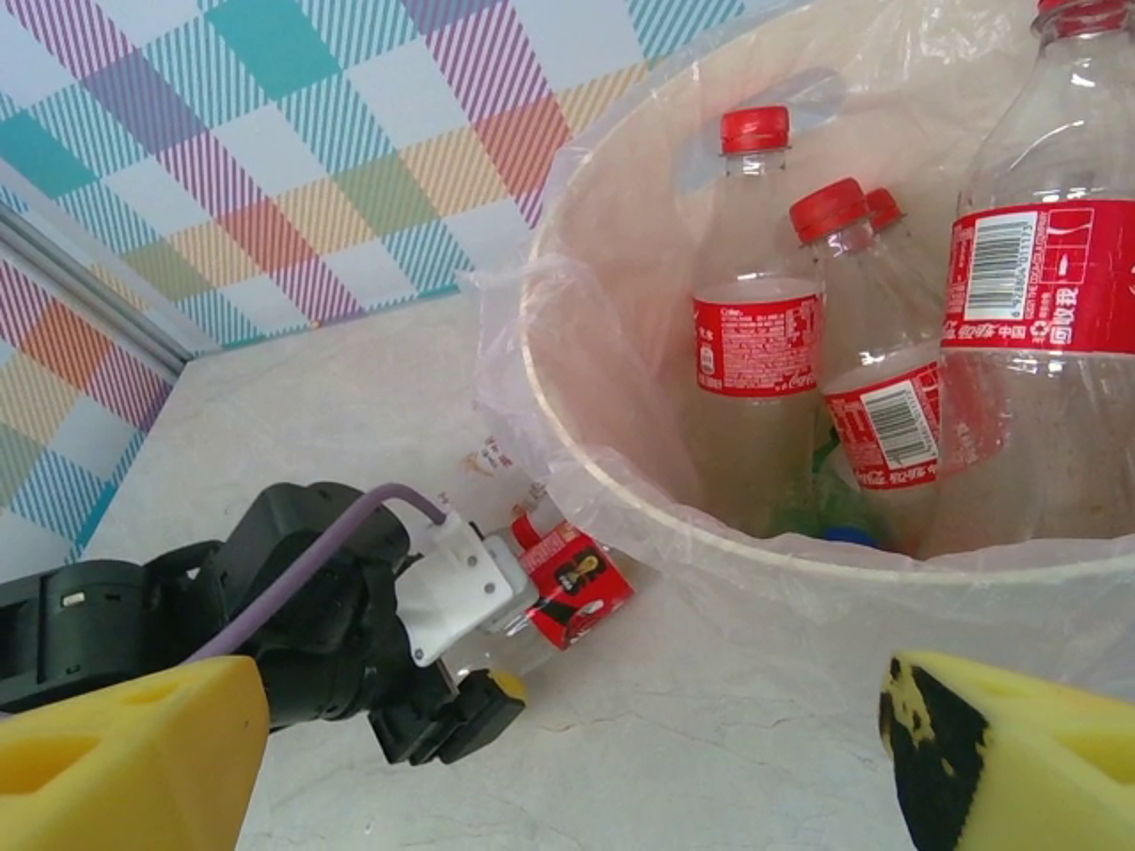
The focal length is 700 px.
Q1. Tell me the distance between the red cap located at (751,132) and the barcode located at (999,270). (Unit: centimetres) Just the number.
A1. 13

Q2. Length of the barcode located at (999,270) (longest side)? (Unit: centimetres) Just the number.
A2. 3

Q3. What does the red cap located at (751,132) measure lengthwise? (Unit: centimetres) Just the number.
A3. 3

